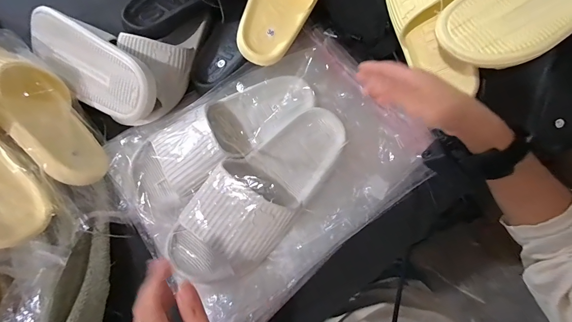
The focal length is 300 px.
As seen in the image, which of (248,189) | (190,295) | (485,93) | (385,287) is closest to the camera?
(190,295)

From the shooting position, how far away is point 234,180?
1.127 feet

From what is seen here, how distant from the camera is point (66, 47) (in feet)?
1.46

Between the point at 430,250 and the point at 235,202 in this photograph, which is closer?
the point at 235,202

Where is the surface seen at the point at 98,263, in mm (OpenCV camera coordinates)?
(-233, 127, 375)

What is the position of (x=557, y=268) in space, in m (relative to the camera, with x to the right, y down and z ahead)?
(0.286, 0.114, 0.319)

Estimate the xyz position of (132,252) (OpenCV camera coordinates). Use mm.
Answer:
(-213, 127, 419)

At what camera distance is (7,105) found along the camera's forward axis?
0.36 meters

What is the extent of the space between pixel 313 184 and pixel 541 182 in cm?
24.8

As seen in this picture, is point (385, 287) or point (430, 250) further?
point (430, 250)

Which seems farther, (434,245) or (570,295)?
(434,245)

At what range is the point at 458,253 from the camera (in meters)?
1.12

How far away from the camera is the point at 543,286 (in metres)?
0.33

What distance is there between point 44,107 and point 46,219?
141 mm

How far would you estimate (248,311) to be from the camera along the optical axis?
1.213ft

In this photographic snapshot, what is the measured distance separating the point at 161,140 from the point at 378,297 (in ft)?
1.36

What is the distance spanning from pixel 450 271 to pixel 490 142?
1029 millimetres

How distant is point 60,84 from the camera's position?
42.1 cm

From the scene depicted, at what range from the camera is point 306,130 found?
0.41m

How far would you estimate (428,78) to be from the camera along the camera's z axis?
320 mm

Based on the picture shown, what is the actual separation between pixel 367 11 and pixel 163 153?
1.229 feet

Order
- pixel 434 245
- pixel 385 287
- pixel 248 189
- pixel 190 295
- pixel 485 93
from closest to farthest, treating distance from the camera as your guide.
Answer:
pixel 190 295 < pixel 248 189 < pixel 485 93 < pixel 385 287 < pixel 434 245

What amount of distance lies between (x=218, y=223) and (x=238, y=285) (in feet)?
0.28
